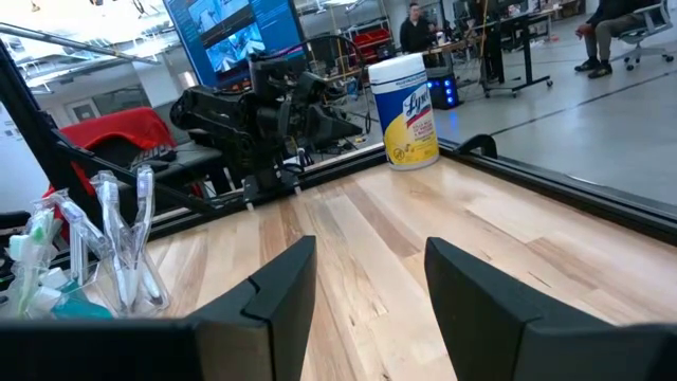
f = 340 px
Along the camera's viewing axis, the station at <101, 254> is 45.6 cm out.
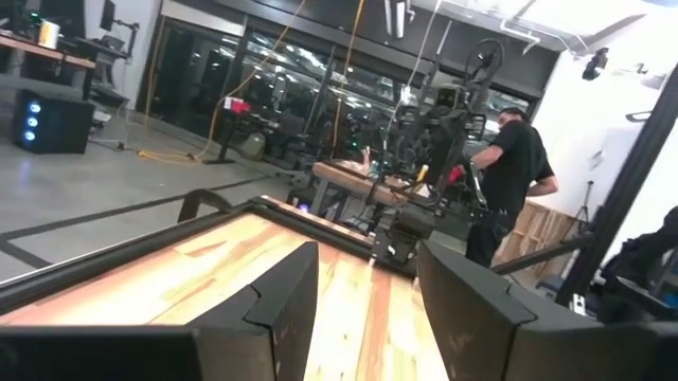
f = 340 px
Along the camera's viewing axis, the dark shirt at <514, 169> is 214.3 cm out.
